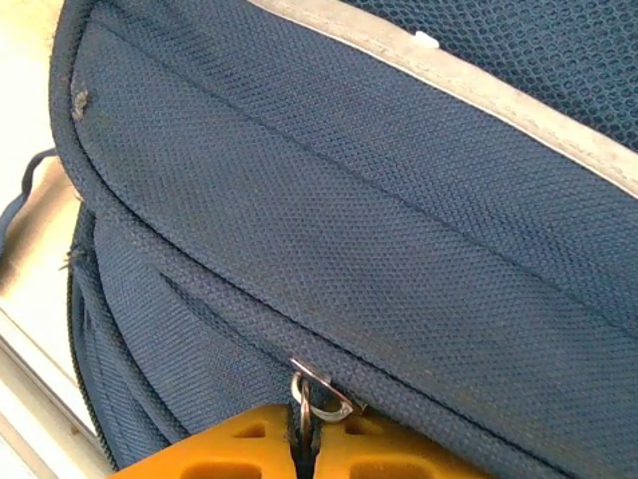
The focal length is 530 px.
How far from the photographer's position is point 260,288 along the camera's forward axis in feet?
0.251

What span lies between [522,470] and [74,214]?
8.81 inches

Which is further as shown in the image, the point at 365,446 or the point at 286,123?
the point at 286,123

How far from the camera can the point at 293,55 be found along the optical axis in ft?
0.321

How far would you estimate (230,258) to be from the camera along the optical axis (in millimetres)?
79

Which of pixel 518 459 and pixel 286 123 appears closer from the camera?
pixel 518 459

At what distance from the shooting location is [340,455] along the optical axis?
0.235ft

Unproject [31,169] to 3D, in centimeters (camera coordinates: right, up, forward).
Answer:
(-13.5, 3.3, 24.2)

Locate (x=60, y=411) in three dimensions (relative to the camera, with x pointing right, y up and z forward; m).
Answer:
(-0.113, -0.075, 0.226)

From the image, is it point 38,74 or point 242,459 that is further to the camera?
point 38,74

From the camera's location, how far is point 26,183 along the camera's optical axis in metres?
0.242

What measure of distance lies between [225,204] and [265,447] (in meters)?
0.038

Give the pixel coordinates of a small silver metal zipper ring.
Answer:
[316,394]

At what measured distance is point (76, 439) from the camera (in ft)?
0.729

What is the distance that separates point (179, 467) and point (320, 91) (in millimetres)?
66

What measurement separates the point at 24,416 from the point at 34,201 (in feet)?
0.323

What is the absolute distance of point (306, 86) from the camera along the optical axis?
0.097 meters

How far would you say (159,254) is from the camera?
0.081 metres
